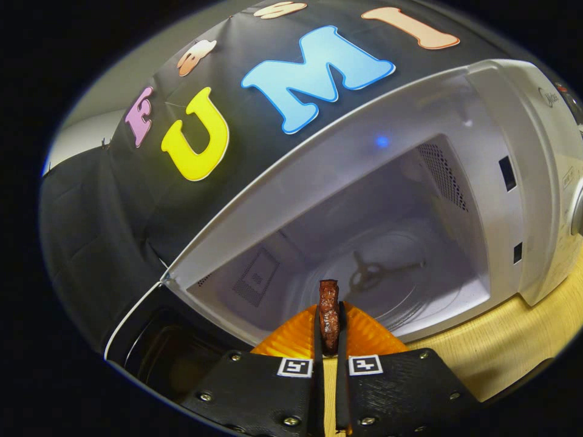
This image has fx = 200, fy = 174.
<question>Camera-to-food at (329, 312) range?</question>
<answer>Approximately 102 mm.</answer>
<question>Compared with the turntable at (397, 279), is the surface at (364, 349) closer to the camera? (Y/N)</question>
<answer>Y.</answer>
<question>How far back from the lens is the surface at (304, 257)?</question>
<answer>Approximately 410 mm.</answer>
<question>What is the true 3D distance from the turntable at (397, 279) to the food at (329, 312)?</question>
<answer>Approximately 160 mm.</answer>
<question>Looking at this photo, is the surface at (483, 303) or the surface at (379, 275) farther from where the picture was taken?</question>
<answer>The surface at (379, 275).</answer>
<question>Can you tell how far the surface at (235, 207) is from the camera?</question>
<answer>Approximately 114 mm.</answer>
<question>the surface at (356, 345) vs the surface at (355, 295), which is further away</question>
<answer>The surface at (355, 295).</answer>
